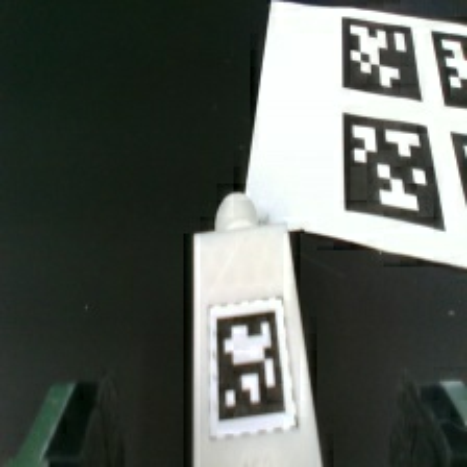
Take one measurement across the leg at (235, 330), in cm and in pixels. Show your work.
True span ≈ 3.5 cm
Edge pixels: (192, 330), (303, 330)
Span in pixels = 303 - 192 = 111 px
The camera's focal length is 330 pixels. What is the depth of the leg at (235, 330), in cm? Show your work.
Depth = focal length × true span / span in pixels = 330 × 3.5 / 111 = 10.4 cm
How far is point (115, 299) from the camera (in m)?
0.154
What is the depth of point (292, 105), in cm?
20.4
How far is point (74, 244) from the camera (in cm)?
16.7
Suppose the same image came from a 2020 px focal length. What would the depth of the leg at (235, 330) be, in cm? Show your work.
Depth = focal length × true span / span in pixels = 2020 × 3.5 / 111 = 63.7 cm
